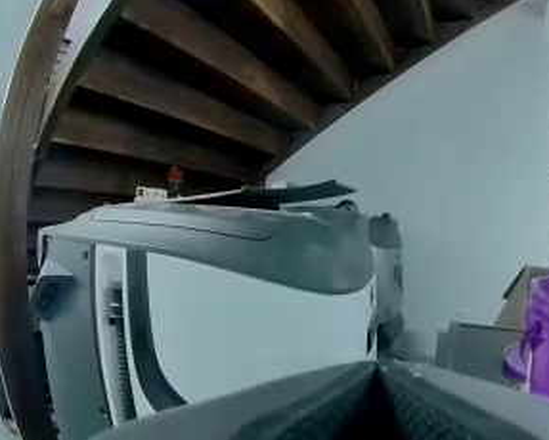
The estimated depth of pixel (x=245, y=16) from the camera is 93.9 centimeters.
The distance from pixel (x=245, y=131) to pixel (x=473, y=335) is 137.3 centimeters.
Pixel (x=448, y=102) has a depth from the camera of 122.5 centimeters.
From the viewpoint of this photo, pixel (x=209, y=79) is 115.9 centimeters away.
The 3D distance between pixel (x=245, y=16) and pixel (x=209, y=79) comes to 30.3 centimeters.
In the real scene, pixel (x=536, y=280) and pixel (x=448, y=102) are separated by 138.4 centimeters, point to point.
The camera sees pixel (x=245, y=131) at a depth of 150.9 centimeters.
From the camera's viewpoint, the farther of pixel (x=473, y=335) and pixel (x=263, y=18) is pixel (x=263, y=18).
